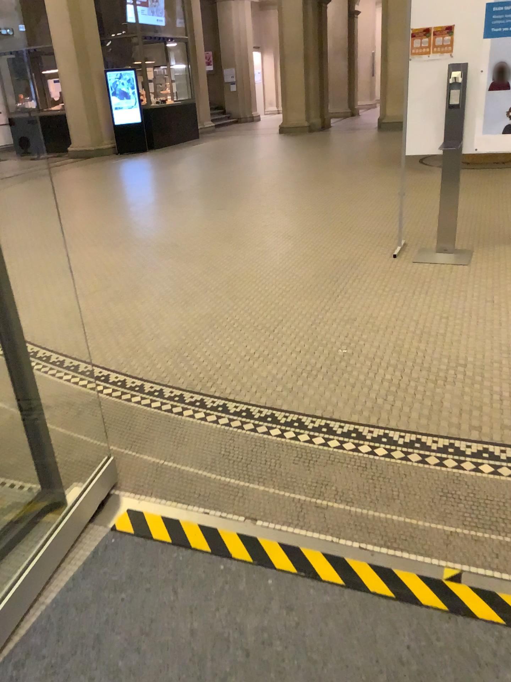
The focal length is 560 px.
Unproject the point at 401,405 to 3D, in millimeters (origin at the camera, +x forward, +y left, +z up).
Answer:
(2469, -646, -312)

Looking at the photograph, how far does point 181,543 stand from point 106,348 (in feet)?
5.42

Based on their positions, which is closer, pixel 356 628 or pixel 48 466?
pixel 356 628

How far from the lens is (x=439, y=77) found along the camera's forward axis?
4.00 m

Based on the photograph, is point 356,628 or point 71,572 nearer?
point 356,628

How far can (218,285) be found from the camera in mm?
4094

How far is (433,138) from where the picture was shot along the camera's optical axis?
4.15m

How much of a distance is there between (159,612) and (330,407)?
1.19 meters

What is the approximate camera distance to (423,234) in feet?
15.8

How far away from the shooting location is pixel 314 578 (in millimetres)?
1668

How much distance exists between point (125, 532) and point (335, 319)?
1.91 m

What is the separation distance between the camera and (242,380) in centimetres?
277

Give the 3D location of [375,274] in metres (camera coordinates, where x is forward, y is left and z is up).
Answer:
(4.09, -0.88, 0.43)

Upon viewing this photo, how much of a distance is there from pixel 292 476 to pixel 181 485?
1.35 ft

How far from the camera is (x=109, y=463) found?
6.86 feet

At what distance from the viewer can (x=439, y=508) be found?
187 cm

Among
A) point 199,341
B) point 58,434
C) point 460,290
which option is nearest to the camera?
point 58,434

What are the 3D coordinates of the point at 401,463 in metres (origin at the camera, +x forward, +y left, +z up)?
(2.10, -0.55, -0.48)

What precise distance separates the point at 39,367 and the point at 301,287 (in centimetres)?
179

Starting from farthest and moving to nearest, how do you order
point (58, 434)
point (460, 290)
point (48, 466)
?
point (460, 290) → point (58, 434) → point (48, 466)

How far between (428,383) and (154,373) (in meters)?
1.36

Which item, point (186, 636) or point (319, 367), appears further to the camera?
point (319, 367)

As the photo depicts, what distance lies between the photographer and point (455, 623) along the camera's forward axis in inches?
57.8
